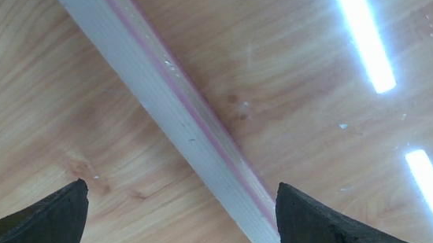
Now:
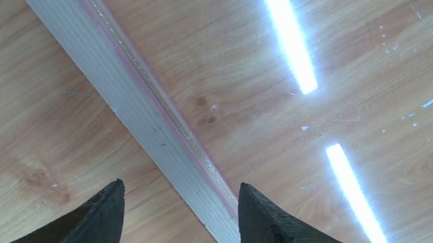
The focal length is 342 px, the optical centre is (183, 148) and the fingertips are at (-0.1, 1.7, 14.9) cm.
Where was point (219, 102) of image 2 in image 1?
[251, 99]
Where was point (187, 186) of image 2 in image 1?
[218, 183]
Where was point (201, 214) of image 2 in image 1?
[233, 211]
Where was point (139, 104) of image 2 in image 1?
[170, 100]
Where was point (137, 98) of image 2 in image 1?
[167, 95]
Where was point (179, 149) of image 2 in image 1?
[209, 146]
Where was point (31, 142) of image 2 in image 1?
[74, 137]
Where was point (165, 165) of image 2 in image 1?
[195, 161]
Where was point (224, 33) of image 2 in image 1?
[255, 30]
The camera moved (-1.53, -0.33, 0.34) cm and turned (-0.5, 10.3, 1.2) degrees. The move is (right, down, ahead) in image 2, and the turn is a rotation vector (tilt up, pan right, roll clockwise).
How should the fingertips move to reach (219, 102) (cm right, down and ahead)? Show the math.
Same point in image 1: (251, 99)
Lens distortion: small
Without the rotation = (251, 99) rotated by (0.5, -10.3, -1.2) degrees = (188, 96)
Parallax in x = 188 - 219 = -31 px
Pixels from centre = 188 - 183 = 5 px
Depth = (focal length × move right - pixels from centre × move ahead) / parallax = (342 × (-1.53) - 5 × 0.34) / (-31) = (-523.26 - 1.7) / (-31) = -524.96 / (-31) = 16.9 cm
Right of the camera = (x - centre x) × depth / focal length = (219 - 183) × 16.9 / 342 = 1.8 cm
Down from the camera = (y - centre y) × depth / focal length = (102 - 148) × 16.9 / 342 = -2.3 cm
Offset = (right, down, depth) - fingertips = (1.8, -2.3, 16.9) - (-0.1, 1.7, 14.9) = (1.9, -4.0, 2.0) cm
Would the fingertips close on that exact spot? no
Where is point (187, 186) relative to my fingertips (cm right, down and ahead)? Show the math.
Same point in image 1: (218, 183)
Lens distortion: small
Without the rotation = (218, 183) rotated by (0.5, -10.3, -1.2) degrees = (157, 180)
Parallax in x = 157 - 187 = -30 px
Pixels from centre = 157 - 183 = -26 px
Depth = (focal length × move right - pixels from centre × move ahead) / parallax = (342 × (-1.53) - (-26) × 0.34) / (-30) = (-523.26 - (-8.84)) / (-30) = -514.42 / (-30) = 17.1 cm
Right of the camera = (x - centre x) × depth / focal length = (187 - 183) × 17.1 / 342 = 0.2 cm
Down from the camera = (y - centre y) × depth / focal length = (186 - 148) × 17.1 / 342 = 1.9 cm
Offset = (right, down, depth) - fingertips = (0.2, 1.9, 17.1) - (-0.1, 1.7, 14.9) = (0.3, 0.2, 2.2) cm
Would the fingertips close on that exact spot? maybe
